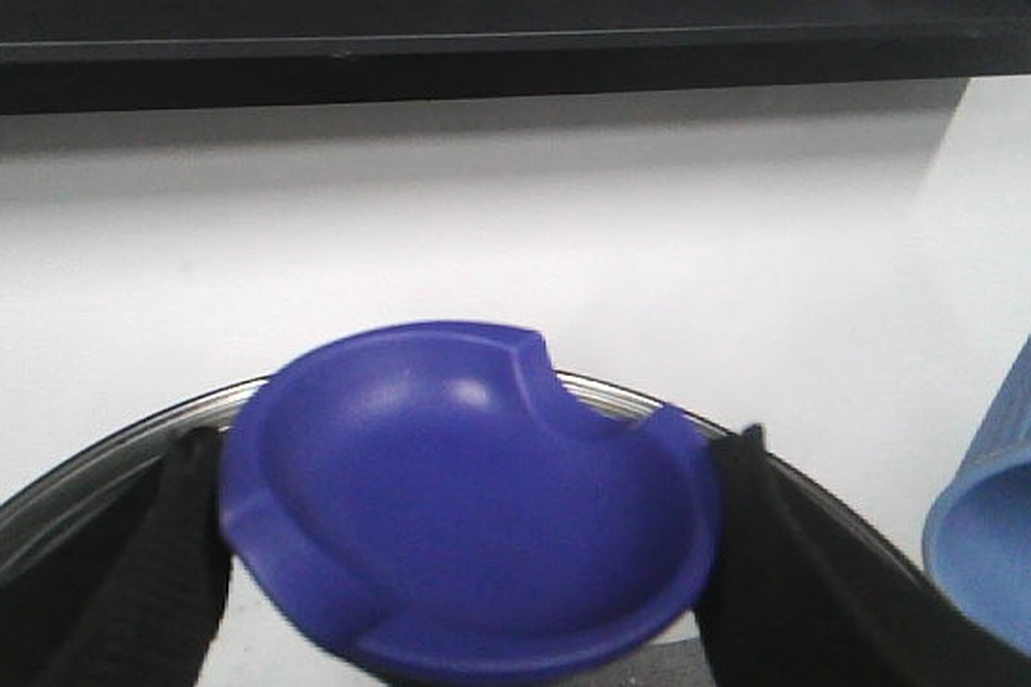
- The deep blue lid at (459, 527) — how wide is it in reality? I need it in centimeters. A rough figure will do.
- I'd put it at 6 centimeters.
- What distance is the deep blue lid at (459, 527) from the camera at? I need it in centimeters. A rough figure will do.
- About 11 centimeters from the camera.
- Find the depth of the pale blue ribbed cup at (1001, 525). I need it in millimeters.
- It's about 194 millimeters away.
